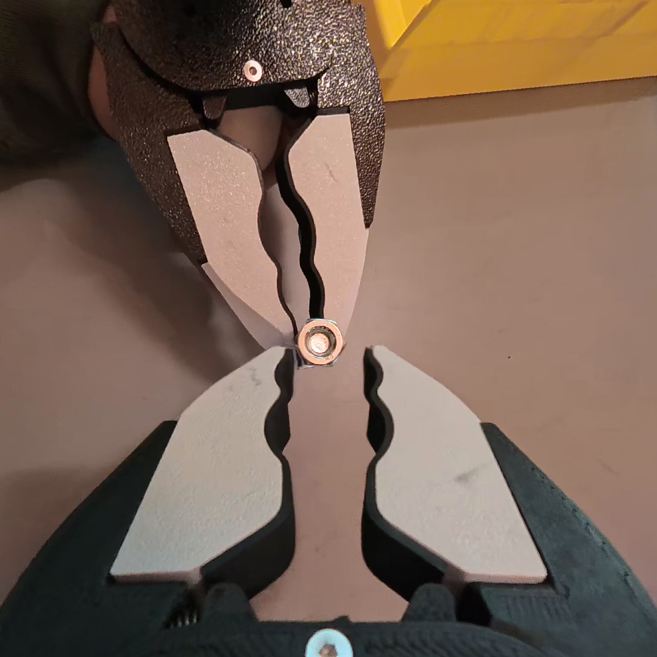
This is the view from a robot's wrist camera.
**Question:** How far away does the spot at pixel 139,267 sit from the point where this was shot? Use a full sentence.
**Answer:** The spot at pixel 139,267 appears at a camera distance of 0.231 m.

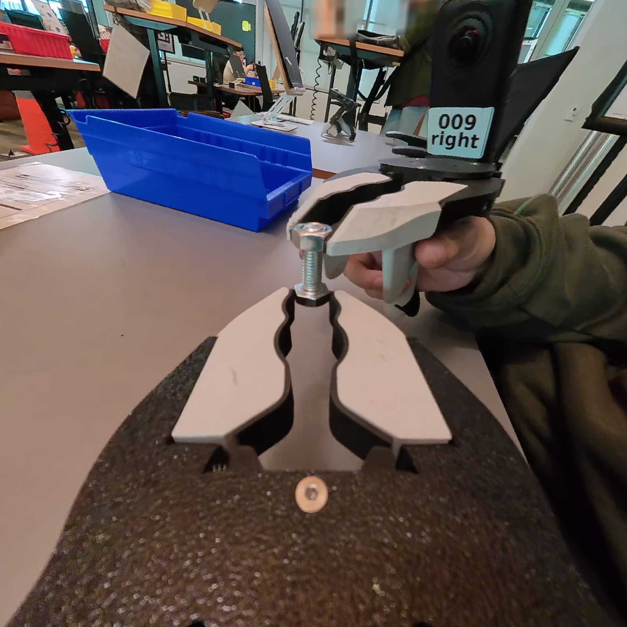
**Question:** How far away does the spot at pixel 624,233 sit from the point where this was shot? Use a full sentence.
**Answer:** The spot at pixel 624,233 appears at a camera distance of 0.228 m.

